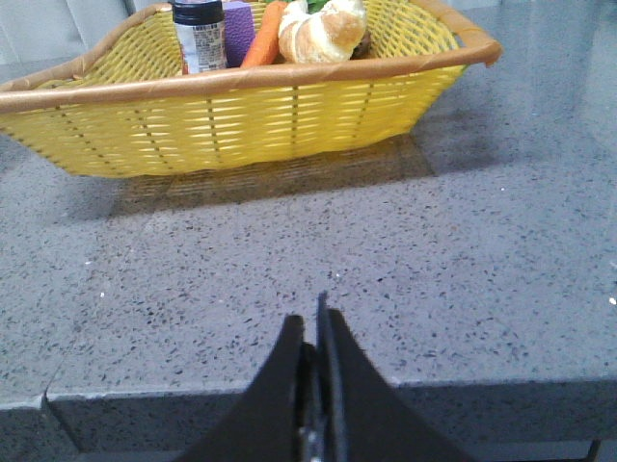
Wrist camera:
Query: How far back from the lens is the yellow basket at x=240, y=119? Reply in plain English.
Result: It's about 26.2 centimetres away.
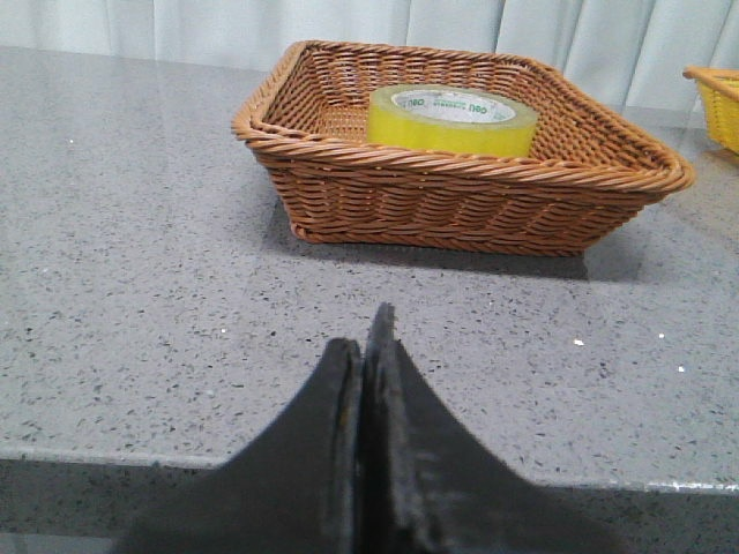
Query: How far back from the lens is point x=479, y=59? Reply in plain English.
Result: It's about 57.1 centimetres away.
